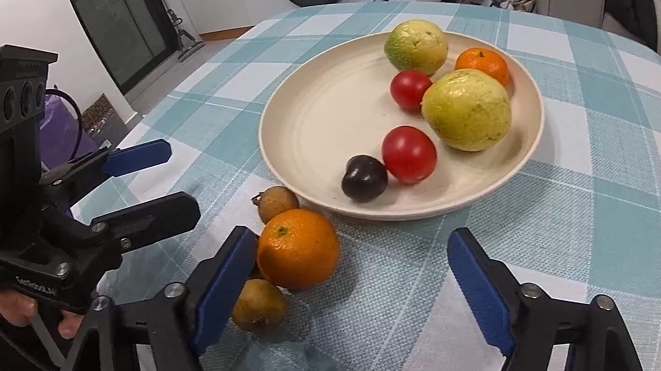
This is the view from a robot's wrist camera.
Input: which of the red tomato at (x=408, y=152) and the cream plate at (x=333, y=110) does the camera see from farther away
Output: the cream plate
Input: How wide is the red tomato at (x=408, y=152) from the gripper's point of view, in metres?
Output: ~0.031 m
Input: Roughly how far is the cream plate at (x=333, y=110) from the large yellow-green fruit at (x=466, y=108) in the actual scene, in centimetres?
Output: ~11.6 cm
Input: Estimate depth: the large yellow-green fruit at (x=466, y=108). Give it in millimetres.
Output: ~136 mm
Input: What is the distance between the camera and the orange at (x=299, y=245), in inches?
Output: ~4.7 in
